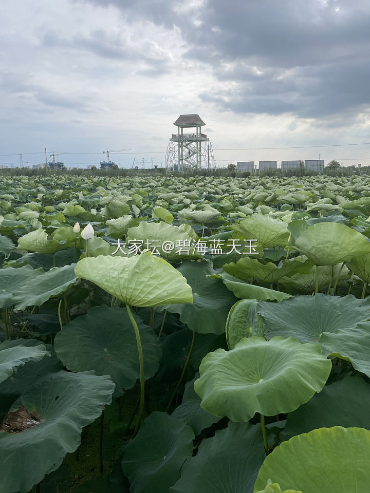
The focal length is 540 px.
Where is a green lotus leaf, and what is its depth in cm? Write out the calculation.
Position in the image: (261, 377)
Endpoints: (195, 390), (331, 364)
Apparent span = √((331 - 195)² + (390 - 364)²) = 138 px
Actual span ≈ 38.6 cm
Depth = focal length · actual span / apparent span = 540 · 38.6 / 138 = 151.0 cm
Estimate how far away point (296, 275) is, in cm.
238.3
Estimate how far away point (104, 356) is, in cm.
218.3
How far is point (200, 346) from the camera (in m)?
2.43
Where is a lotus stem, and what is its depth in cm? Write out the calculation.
Position in the image: (141, 370)
Endpoints: (127, 304), (135, 435)
Apparent span = √((135 - 127)² + (435 - 304)²) = 131 px
Actual span ≈ 50.1 cm
Depth = focal length · actual span / apparent span = 540 · 50.1 / 131 = 206.5 cm
